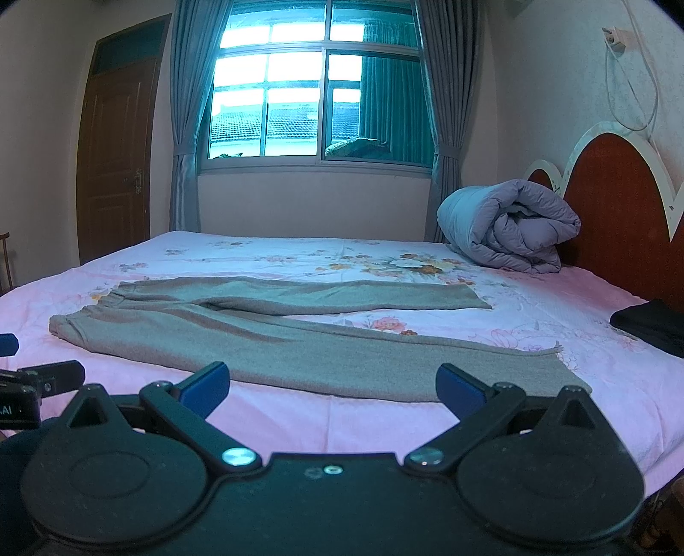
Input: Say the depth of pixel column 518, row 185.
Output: around 946 mm
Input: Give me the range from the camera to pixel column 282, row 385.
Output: around 359 mm
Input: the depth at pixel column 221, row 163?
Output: around 1927 mm
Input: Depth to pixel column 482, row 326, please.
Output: around 547 mm
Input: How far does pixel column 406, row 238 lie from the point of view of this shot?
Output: around 2062 mm
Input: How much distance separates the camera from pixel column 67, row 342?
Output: around 378 mm
